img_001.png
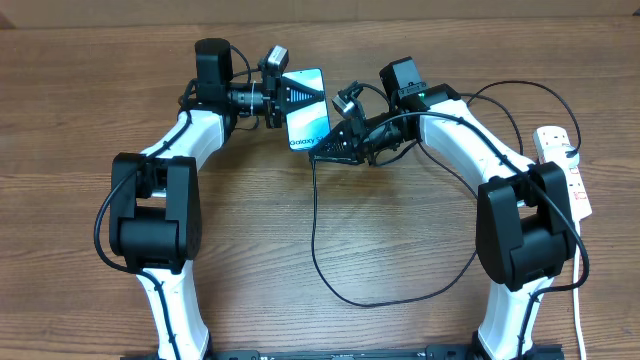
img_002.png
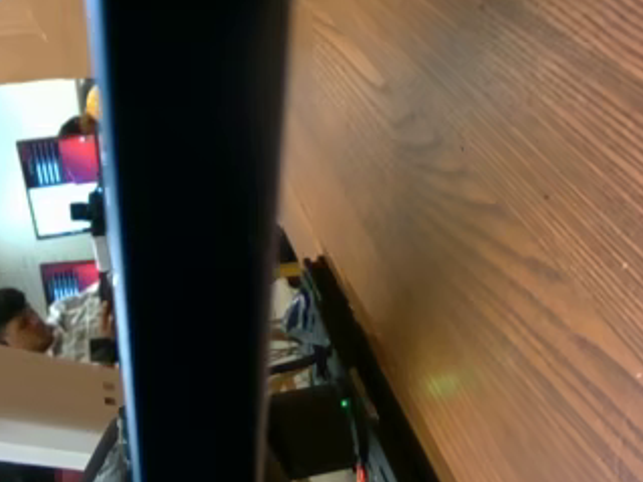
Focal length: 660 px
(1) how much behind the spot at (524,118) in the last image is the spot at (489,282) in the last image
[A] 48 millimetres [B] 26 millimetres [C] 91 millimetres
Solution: [A] 48 millimetres
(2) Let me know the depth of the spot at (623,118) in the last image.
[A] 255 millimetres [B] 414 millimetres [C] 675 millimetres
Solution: [A] 255 millimetres
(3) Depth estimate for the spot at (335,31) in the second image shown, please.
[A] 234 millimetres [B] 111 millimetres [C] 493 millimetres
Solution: [C] 493 millimetres
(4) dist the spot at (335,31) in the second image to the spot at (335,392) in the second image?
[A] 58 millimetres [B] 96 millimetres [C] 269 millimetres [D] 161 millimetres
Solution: [C] 269 millimetres
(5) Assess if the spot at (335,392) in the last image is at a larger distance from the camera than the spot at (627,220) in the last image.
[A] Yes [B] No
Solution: [A] Yes
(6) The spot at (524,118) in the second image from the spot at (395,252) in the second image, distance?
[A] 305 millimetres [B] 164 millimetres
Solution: [B] 164 millimetres
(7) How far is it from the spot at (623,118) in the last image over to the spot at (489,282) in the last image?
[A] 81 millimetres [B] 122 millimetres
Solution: [B] 122 millimetres
